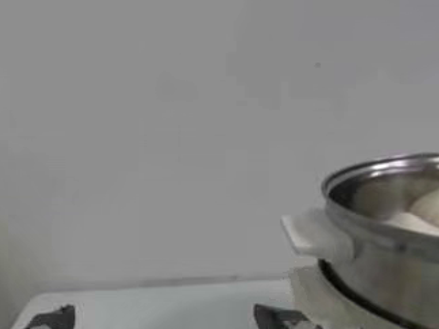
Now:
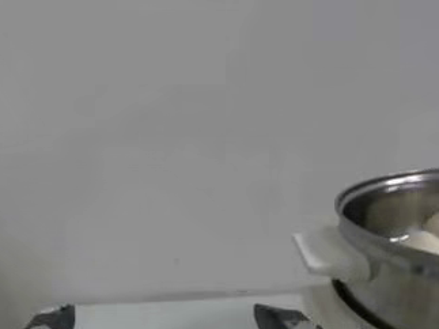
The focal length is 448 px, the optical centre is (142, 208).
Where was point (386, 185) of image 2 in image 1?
[372, 170]
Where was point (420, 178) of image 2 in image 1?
[405, 163]
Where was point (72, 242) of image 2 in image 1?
[65, 228]
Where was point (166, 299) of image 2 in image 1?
[158, 285]
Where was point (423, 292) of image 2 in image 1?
[404, 270]
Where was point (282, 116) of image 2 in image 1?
[273, 102]
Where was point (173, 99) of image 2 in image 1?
[165, 86]
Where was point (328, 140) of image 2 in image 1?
[318, 126]
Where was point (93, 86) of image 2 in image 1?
[85, 72]
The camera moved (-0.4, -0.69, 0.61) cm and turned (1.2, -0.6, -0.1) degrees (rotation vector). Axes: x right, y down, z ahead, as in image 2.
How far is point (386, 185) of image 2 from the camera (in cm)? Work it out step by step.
In image 1: (372, 170)
Lens distortion: small
Corrected for the turn = (372, 170) rotated by (-1.2, 0.6, 0.1) degrees = (378, 180)
Disparity in x = 378 − 386 = -8 px, too small to triangulate
Estimated depth ≈ 46.8 cm
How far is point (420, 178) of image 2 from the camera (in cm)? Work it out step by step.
In image 1: (405, 163)
Lens distortion: small
Corrected for the turn = (405, 163) rotated by (-1.2, 0.6, 0.1) degrees = (411, 173)
Disparity in x = 411 − 420 = -9 px, too small to triangulate
Estimated depth ≈ 47.4 cm
